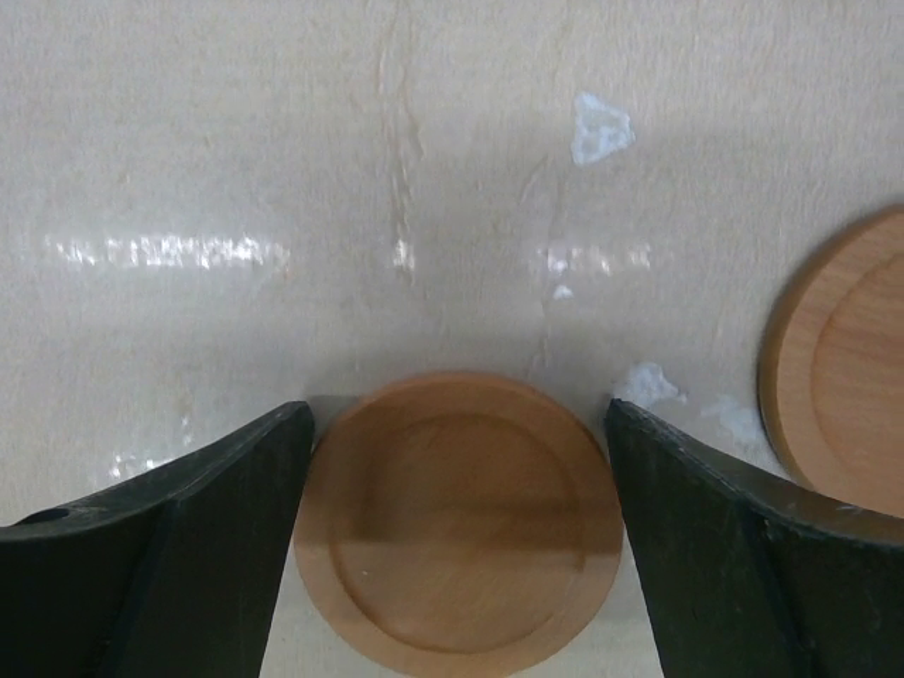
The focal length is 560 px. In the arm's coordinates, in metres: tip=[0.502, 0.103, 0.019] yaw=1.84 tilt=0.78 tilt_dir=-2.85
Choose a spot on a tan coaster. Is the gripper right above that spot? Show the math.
Tan coaster: pixel (458, 531)
Spot straight below the gripper: (458, 414)
Error right in the picture ≈ 0.000 m
Error up in the picture ≈ -0.032 m
Picture right, in the arm's axes = (cos(yaw), sin(yaw)) = (cos(1.84), sin(1.84)) = (-0.266, 0.964)
Picture up, in the arm's axes = (-sin(yaw), cos(yaw)) = (-0.964, -0.266)
Move = error right × picture right + error up × picture up = 0.000 × (-0.266, 0.964) + (-0.032) × (-0.964, -0.266) = (0.031, 0.009) m
Goal = tip + move = (0.502, 0.103) + (0.031, 0.009) = (0.533, 0.112) m
Length of the move = √(0.031² + 0.009²) = 0.032 m
Lined up (within 0.02 m)? 0.032 ≥ 0.02, so no
